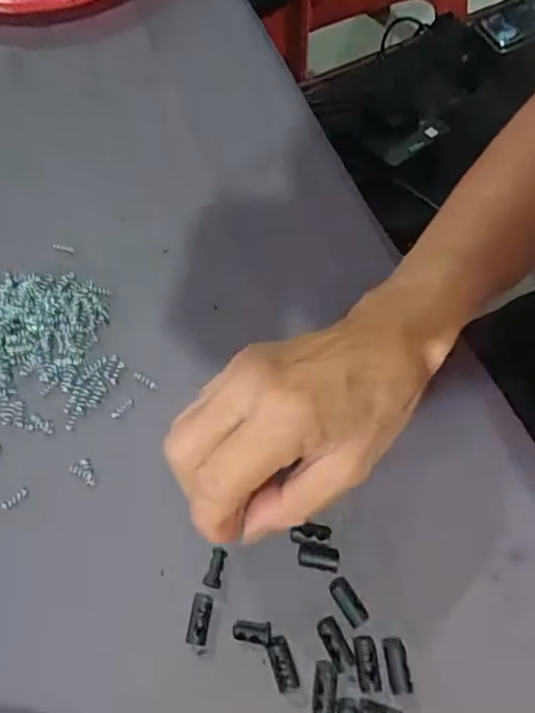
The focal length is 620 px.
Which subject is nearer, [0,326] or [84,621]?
[84,621]

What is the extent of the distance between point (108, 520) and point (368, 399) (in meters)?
0.144

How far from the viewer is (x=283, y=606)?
0.293 metres

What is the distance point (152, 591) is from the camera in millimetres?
297

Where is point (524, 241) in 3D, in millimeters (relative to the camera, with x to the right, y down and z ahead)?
(132, -60, 324)

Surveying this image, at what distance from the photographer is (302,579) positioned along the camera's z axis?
0.296 metres

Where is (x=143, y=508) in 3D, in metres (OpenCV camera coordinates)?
(-0.061, 0.074, 0.308)

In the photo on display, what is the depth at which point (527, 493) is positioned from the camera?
309mm

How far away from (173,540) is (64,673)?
0.240 feet

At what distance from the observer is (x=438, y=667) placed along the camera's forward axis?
0.913 feet

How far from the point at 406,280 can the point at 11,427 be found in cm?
21.8

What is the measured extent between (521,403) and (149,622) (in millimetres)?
278

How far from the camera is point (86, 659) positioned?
0.940 ft

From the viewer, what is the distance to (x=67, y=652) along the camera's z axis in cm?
28.8

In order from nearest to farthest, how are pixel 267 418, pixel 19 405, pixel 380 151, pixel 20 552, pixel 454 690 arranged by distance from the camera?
pixel 267 418
pixel 454 690
pixel 20 552
pixel 19 405
pixel 380 151

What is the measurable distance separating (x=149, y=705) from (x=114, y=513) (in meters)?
0.084

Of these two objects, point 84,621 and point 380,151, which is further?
point 380,151

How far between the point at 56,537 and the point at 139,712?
86 millimetres

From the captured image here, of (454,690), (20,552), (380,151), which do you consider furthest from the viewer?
(380,151)

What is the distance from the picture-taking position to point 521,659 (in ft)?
0.902

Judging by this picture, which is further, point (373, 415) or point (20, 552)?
point (20, 552)

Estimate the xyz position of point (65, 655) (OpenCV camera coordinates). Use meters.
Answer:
(-0.092, 0.135, 0.287)

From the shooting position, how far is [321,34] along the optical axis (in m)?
0.752
